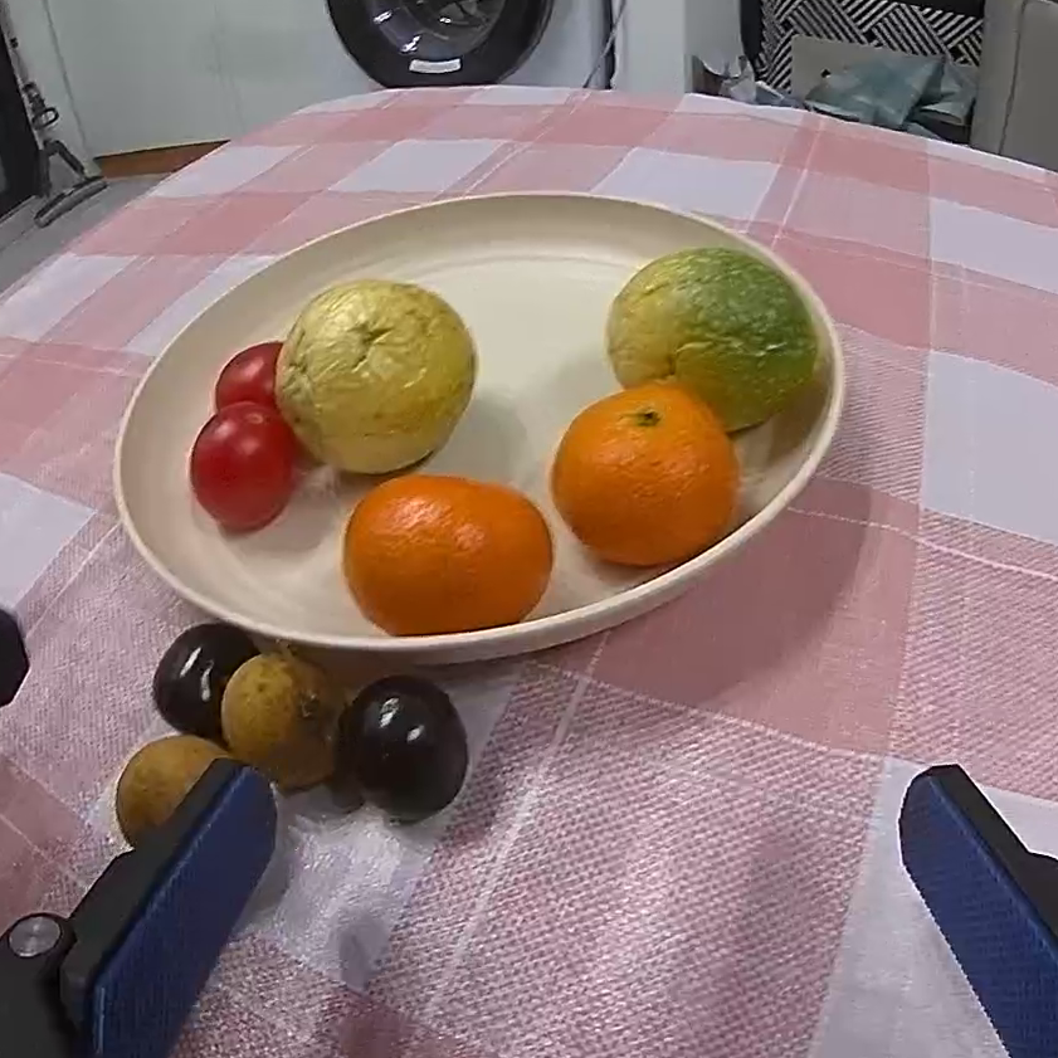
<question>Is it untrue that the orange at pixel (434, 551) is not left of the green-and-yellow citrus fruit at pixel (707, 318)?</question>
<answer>Yes.</answer>
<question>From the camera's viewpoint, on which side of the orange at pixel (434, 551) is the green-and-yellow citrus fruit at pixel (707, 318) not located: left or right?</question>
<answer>Left.</answer>
